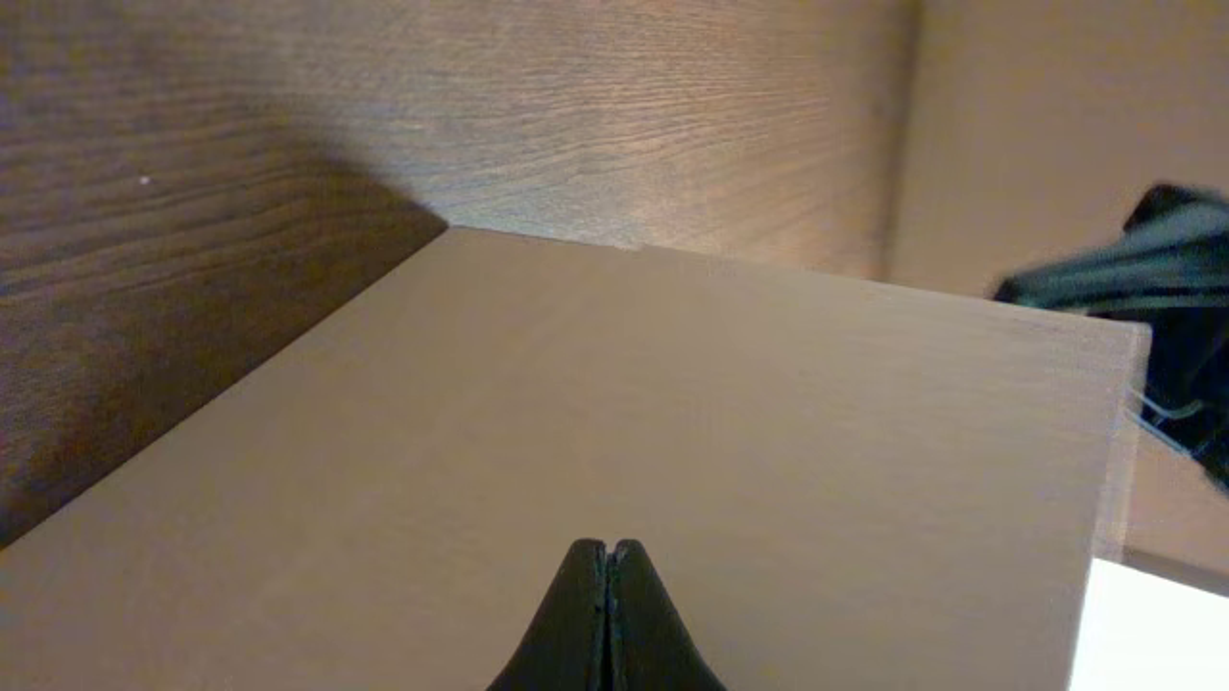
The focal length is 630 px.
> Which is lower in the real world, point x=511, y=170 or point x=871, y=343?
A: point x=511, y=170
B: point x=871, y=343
A
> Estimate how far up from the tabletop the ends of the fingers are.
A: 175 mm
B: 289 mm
A
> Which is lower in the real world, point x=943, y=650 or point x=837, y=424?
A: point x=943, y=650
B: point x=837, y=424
B
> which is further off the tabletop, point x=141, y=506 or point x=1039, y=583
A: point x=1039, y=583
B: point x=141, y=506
A
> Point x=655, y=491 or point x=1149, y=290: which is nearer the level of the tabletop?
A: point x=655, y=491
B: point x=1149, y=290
A
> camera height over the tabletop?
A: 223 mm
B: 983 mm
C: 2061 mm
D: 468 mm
A
